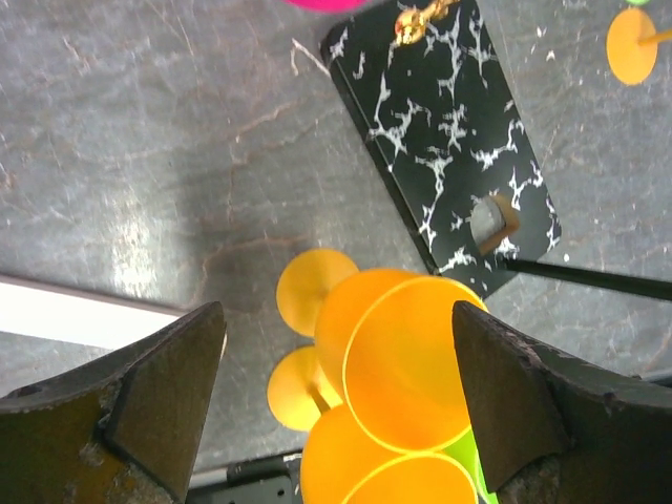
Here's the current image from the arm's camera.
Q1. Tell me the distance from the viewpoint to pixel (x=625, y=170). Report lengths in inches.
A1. about 17.6in

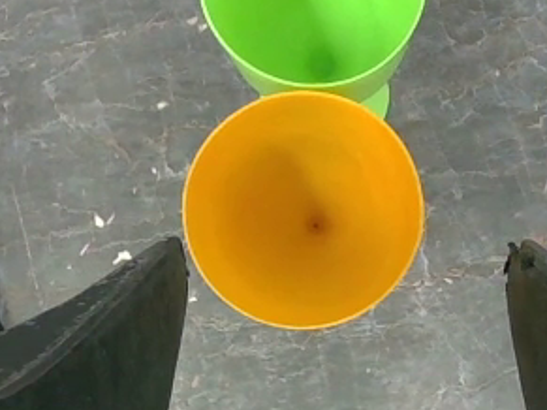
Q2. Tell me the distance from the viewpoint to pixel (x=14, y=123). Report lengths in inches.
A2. about 17.5in

